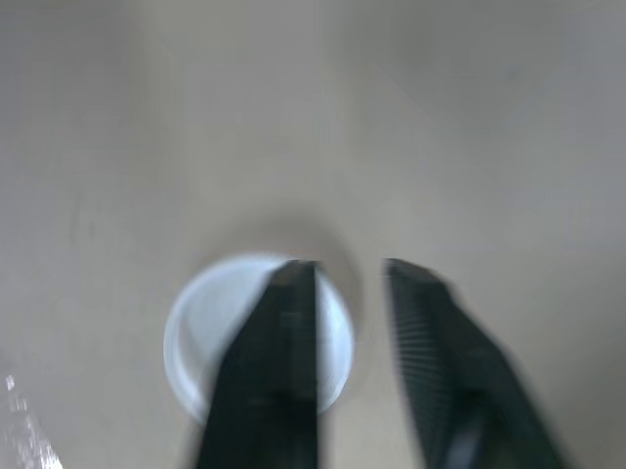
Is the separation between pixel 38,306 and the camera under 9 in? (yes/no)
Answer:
yes
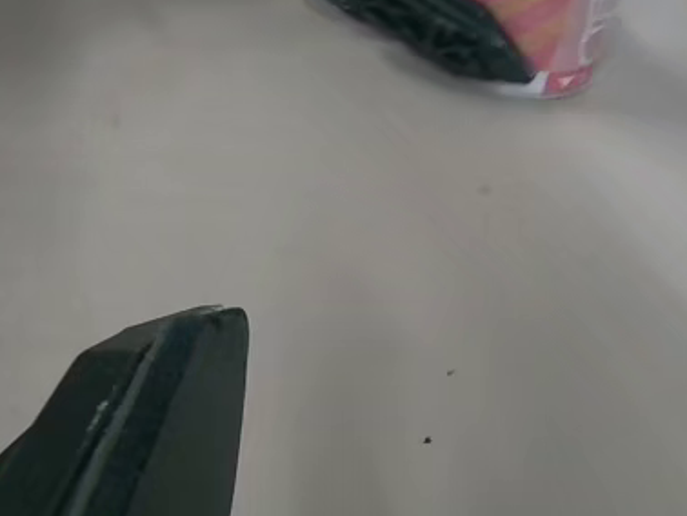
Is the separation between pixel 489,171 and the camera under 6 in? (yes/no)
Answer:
no
